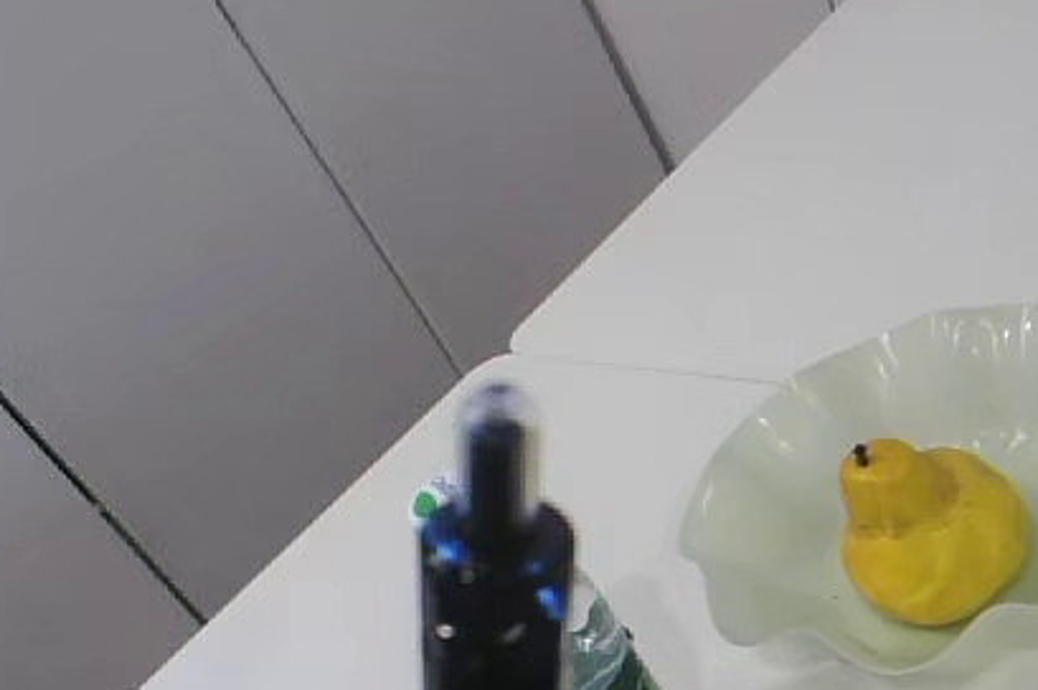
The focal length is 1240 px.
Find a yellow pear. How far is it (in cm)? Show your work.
Location: (935, 539)
Endpoints: (846, 532), (1029, 532)
Size in the image = 1029 − 846 = 183 px
Actual size ≈ 7.1 cm
Depth = focal length × actual size / size in the image = 1240 × 7.1 / 183 = 48.1 cm
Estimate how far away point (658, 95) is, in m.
1.596
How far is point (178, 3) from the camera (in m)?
1.081
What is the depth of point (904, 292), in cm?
73.4
